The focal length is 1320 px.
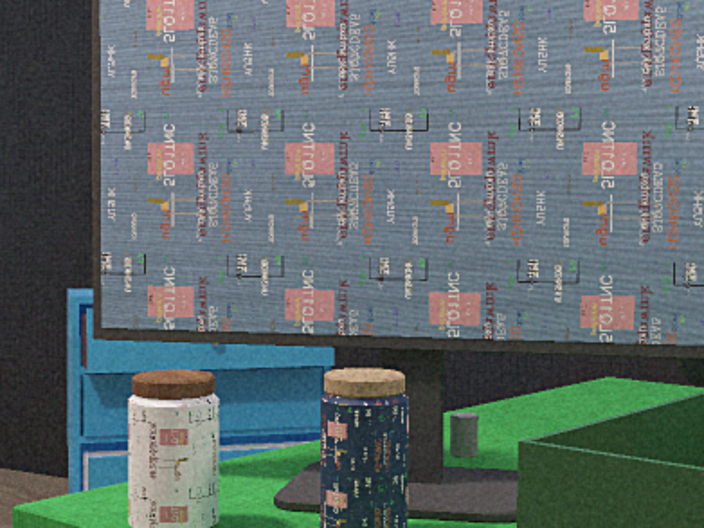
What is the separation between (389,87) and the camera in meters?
1.183

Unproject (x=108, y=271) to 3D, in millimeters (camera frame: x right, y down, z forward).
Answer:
(-230, 7, 1248)

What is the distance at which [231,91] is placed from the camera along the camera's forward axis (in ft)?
3.980

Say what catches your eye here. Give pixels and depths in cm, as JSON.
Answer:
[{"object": "cylinder", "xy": [463, 435], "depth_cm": 136.6}, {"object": "jar", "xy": [364, 456], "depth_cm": 102.7}, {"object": "monitor", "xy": [434, 152], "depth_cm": 117.8}]

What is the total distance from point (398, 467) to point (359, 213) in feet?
0.850

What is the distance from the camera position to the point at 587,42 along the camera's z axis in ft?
3.756

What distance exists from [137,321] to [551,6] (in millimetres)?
478

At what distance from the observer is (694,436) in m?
1.025

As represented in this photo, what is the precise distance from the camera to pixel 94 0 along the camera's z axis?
1236 millimetres

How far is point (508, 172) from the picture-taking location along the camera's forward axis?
3.825ft

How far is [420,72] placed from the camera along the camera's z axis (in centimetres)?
117.6

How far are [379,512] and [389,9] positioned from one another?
446mm

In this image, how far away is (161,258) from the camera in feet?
4.058

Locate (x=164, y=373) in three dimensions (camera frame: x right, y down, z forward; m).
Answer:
(-0.154, 0.090, 1.086)
